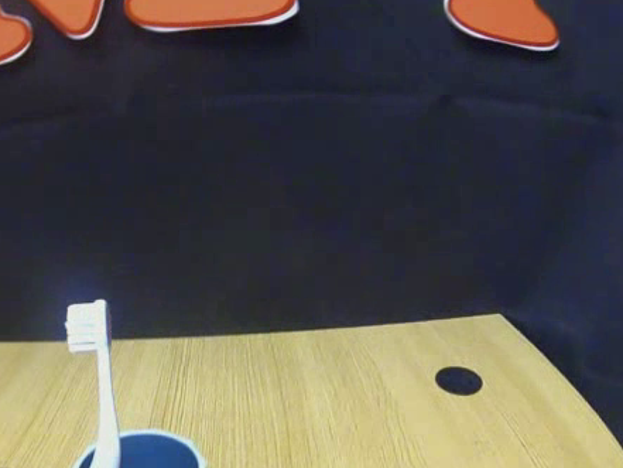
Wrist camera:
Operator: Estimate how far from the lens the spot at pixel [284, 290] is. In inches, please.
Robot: About 20.7 inches.
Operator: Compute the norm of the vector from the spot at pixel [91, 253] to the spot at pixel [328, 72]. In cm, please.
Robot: About 33.9 centimeters.
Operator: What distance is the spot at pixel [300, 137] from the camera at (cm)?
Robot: About 44.6 centimeters.
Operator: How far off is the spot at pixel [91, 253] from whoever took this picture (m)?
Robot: About 0.456 meters.
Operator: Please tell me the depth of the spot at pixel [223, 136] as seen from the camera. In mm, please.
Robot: About 430 millimeters.
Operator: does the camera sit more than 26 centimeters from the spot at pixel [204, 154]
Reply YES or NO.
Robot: YES.
